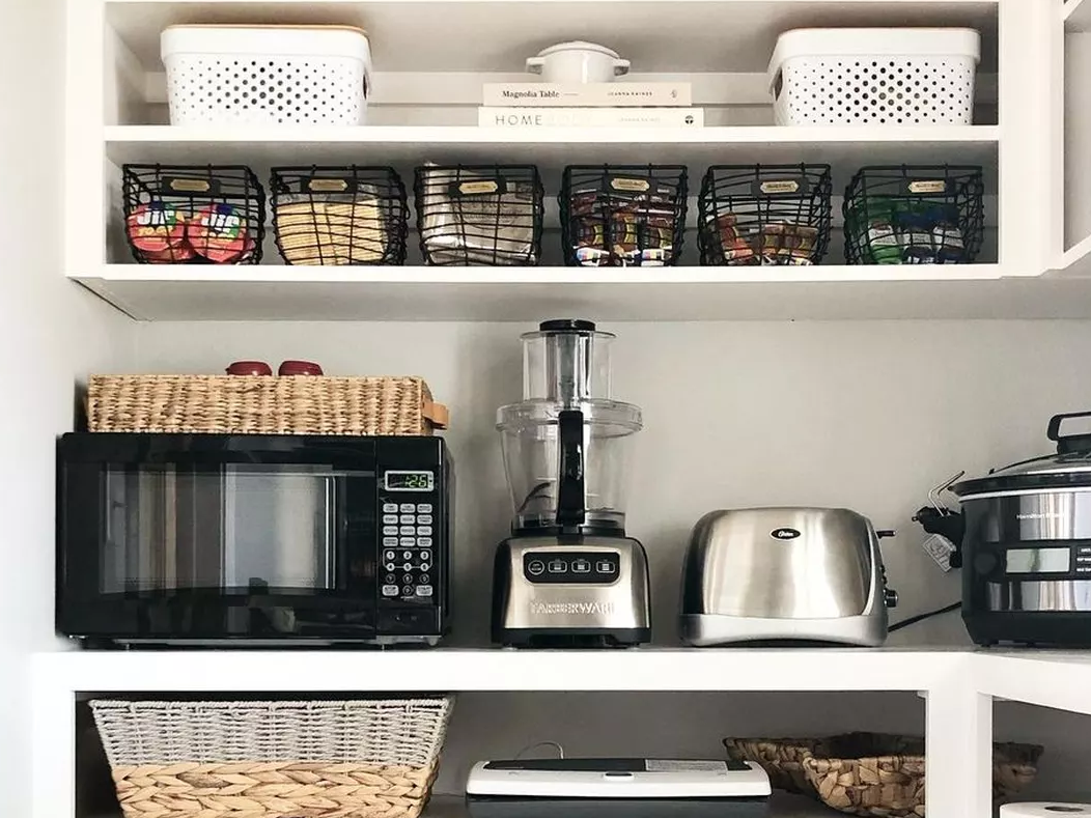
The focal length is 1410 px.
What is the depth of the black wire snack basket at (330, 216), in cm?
189.1
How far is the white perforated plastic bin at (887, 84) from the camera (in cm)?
184.9
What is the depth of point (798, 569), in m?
1.879
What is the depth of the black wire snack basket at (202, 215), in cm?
187.2
